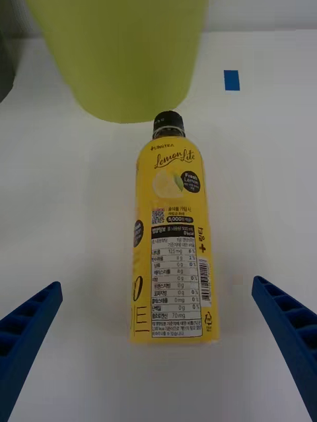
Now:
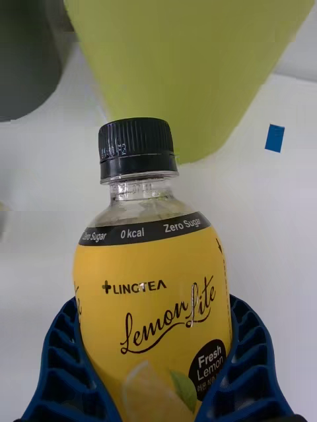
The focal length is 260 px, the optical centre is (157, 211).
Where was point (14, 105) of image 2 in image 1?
out of view
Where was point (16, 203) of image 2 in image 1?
out of view
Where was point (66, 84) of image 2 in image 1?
[21, 83]
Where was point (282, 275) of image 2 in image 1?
[279, 190]
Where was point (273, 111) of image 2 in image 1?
[222, 60]
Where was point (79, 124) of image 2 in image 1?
[42, 113]
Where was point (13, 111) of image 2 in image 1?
out of view
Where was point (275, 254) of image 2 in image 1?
[266, 174]
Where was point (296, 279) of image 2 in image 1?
[294, 190]
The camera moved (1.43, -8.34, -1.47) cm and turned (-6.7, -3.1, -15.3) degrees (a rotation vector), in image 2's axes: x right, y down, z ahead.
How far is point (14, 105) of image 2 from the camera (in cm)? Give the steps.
Match in image 1: out of view, so can't triangulate
Estimated depth: about 31.2 cm
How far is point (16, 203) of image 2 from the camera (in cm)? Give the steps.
Match in image 1: out of view, so can't triangulate
Estimated depth: about 29.6 cm
